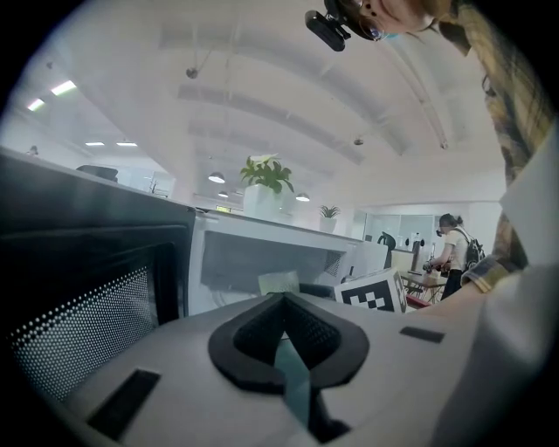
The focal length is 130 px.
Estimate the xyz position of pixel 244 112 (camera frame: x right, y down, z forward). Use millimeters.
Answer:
(-882, -2742, 2591)

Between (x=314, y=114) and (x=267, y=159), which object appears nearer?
(x=267, y=159)

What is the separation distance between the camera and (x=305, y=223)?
215.07 inches

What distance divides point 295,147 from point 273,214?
159.65 inches

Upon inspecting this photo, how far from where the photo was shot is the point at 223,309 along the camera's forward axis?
0.071 metres

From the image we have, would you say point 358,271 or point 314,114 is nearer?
point 358,271

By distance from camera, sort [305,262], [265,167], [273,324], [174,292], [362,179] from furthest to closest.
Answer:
[362,179] > [305,262] > [265,167] > [174,292] > [273,324]

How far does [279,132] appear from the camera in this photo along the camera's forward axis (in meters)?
3.143

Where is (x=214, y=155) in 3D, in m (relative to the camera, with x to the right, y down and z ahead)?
(-2.412, -2.477, 4.166)

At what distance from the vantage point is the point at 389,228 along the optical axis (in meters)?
3.637

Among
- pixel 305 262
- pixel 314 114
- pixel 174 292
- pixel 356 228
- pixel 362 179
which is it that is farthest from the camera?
pixel 356 228

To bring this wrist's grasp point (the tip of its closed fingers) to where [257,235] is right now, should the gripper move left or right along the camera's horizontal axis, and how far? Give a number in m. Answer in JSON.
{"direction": "left", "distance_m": 0.045}

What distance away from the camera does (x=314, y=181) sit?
5022 millimetres

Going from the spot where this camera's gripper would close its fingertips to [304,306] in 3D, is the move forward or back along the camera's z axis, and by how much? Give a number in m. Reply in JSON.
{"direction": "back", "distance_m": 0.031}

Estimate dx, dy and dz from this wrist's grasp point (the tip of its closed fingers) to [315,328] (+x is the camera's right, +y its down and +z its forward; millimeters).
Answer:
(12, 7, -47)

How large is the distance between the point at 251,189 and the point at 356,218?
4.734 m

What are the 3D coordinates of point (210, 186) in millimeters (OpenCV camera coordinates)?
(-3043, -1621, 5142)

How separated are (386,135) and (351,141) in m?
0.912

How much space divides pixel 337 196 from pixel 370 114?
9.124 ft

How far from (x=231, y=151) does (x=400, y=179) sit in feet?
16.623

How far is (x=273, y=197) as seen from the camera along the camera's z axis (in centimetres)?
26.3

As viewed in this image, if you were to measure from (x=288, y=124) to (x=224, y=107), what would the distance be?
1.659 metres

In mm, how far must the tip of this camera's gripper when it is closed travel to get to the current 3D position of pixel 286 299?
17

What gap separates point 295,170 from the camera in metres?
4.649

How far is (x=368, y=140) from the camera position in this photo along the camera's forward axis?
260.5 cm

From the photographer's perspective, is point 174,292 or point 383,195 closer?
point 174,292

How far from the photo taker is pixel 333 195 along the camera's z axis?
4520 millimetres
